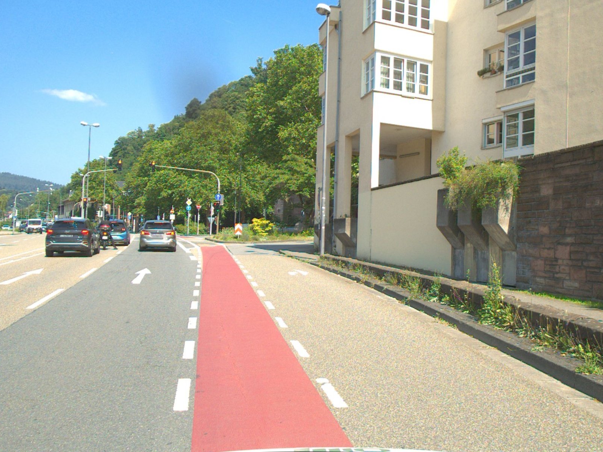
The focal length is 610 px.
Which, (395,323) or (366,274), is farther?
(366,274)

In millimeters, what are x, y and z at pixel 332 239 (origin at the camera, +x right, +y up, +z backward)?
(1496, -611, -29388)

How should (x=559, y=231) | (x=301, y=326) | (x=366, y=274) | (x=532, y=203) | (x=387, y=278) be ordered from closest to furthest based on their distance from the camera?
(x=301, y=326) → (x=559, y=231) → (x=532, y=203) → (x=387, y=278) → (x=366, y=274)

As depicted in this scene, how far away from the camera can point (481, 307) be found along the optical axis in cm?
982

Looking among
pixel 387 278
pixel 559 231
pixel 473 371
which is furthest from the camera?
pixel 387 278

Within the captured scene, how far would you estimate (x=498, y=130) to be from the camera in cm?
2359

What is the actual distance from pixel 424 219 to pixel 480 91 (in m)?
7.48

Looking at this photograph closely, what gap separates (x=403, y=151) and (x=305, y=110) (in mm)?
39233

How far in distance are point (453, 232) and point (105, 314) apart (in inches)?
398

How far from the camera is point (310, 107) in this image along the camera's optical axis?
6425 centimetres

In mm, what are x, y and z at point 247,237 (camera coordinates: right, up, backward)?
(-3920, -781, -44437)

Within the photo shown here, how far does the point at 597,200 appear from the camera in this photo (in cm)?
1188

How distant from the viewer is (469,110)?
973 inches

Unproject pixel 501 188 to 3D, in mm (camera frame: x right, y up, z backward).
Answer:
(4750, 859, -14359)

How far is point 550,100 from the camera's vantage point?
19839 mm

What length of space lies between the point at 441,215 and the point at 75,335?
37.8 feet

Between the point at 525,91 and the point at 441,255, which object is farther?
the point at 525,91

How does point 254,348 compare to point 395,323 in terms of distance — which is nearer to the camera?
point 254,348

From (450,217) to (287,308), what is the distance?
24.1ft

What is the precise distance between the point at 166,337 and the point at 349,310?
381cm

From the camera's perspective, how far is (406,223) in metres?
20.9

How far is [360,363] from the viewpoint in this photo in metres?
6.93

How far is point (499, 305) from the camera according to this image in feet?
29.4
